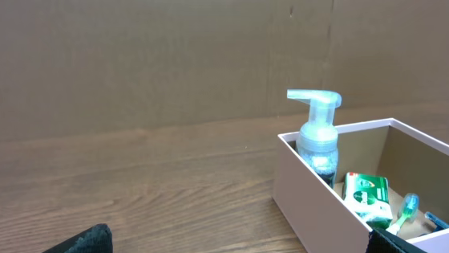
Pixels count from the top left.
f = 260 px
Which is closer to the gripper's fingertips, the bottle at pixel <316, 143> or the green packet at pixel <366, 188>?
The bottle

Need depth of the green toothbrush at pixel <406, 214> from the camera. Measure in cm.
33.2 centimeters

Figure out whether the green toothbrush at pixel <406, 214> lies left or right of the hand.
Right

